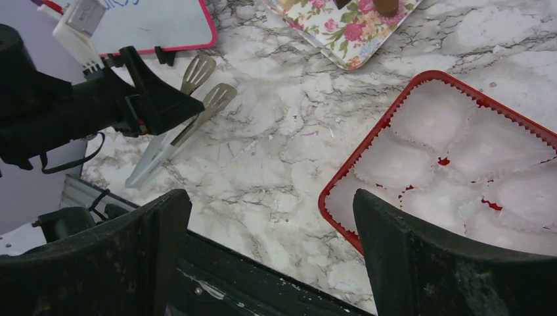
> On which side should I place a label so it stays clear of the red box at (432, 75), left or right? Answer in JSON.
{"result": "left"}
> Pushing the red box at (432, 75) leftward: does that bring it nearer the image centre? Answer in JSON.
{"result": "yes"}
